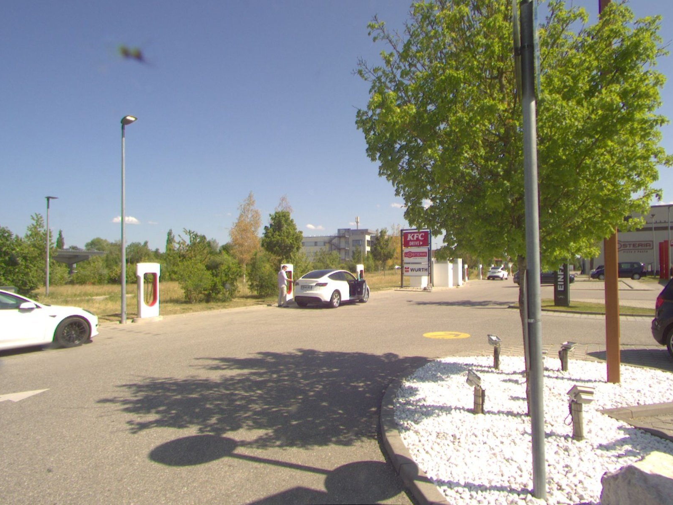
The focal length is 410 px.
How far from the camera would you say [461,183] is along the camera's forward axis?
368cm

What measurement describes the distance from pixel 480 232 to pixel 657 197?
1406 mm

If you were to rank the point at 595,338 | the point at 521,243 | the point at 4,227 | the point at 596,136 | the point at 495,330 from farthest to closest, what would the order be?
the point at 4,227
the point at 495,330
the point at 595,338
the point at 521,243
the point at 596,136

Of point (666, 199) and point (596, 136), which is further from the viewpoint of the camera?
point (666, 199)

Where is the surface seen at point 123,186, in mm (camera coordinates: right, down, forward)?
(-6575, -1951, 13151)

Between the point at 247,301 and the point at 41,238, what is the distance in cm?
2184

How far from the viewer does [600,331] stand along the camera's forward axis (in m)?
9.45

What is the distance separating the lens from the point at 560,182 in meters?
2.92

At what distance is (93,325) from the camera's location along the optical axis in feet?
32.2

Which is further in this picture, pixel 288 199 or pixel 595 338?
pixel 288 199

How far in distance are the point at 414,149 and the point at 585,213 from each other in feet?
5.10

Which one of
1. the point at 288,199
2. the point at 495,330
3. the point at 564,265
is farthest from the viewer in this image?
the point at 288,199

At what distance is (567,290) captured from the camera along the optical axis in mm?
14066

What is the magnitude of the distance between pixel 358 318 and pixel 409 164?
10.3 metres

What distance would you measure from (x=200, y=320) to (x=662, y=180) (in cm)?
1308

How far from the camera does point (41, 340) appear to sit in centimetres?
897

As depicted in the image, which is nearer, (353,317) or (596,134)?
(596,134)

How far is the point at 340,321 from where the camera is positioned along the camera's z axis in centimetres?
1263

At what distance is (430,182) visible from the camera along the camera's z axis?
3.72 meters

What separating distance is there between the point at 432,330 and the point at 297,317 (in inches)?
221

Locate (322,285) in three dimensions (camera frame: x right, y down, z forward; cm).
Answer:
(-58, 136, 1744)

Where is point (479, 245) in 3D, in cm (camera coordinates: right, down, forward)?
(122, -5, 349)

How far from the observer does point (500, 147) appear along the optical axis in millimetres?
4204
